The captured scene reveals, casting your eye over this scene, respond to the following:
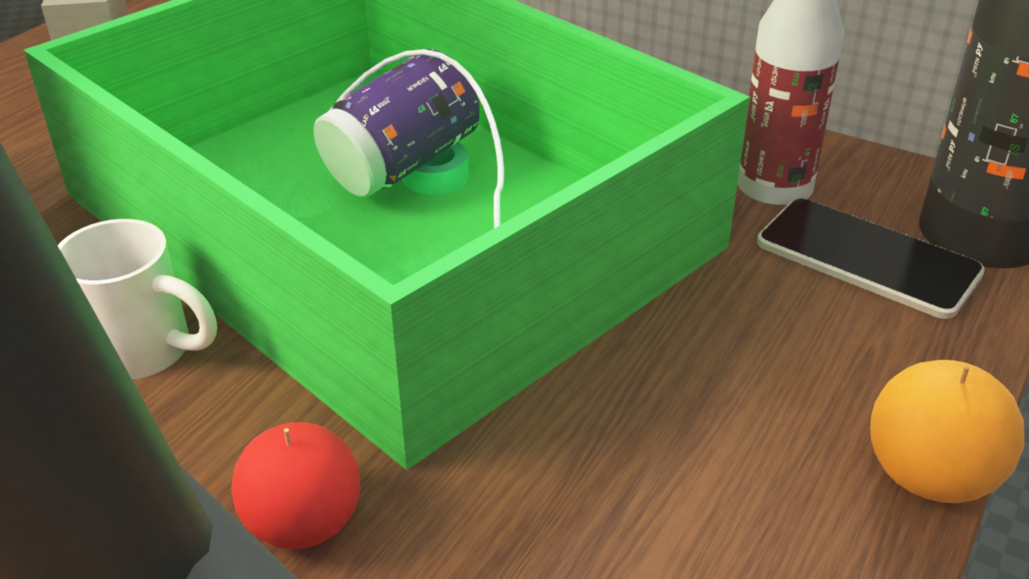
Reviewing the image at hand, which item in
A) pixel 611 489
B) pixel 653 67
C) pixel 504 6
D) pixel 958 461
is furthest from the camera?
pixel 504 6

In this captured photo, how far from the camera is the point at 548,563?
0.564m

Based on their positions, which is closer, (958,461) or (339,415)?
(958,461)

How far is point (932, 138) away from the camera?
46.38 inches

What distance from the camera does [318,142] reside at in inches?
31.24

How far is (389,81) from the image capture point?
0.782 meters

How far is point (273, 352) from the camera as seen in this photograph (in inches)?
26.75

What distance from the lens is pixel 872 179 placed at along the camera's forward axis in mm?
849

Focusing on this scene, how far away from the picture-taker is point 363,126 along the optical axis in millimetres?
760

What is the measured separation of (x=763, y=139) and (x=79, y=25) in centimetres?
57.7

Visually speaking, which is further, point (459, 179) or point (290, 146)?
point (290, 146)

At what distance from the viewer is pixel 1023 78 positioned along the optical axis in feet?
2.218

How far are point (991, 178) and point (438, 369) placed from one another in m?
0.396

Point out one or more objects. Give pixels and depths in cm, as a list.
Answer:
- mug [138,295]: 64.3 cm

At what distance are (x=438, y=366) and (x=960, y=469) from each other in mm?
274

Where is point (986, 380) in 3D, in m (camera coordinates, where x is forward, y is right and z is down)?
(0.570, 0.245, 0.047)

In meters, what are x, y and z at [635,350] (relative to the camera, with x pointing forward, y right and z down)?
(0.693, 0.077, 0.039)

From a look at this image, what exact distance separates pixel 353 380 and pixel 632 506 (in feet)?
0.556
